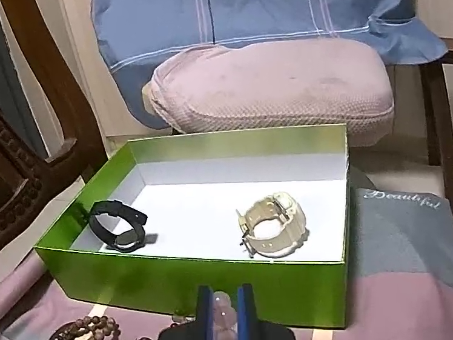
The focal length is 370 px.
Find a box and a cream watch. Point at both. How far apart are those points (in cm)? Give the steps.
Box: at (191, 183), depth ≈ 47.4 cm
Cream watch: at (281, 208), depth ≈ 34.3 cm
Gap across the image ≈ 10.1 cm
Depth gap = 47.4 - 34.3 = 13.1 cm
Distance = √(gap across the image² + depth gap²) = √(10.1² + 13.1²) = 16.5 cm
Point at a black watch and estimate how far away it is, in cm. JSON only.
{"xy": [134, 238], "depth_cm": 40.1}
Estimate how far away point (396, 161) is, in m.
1.17
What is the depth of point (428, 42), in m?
0.74
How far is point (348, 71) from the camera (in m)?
0.52
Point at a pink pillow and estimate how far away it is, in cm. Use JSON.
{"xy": [318, 80], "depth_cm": 49.6}
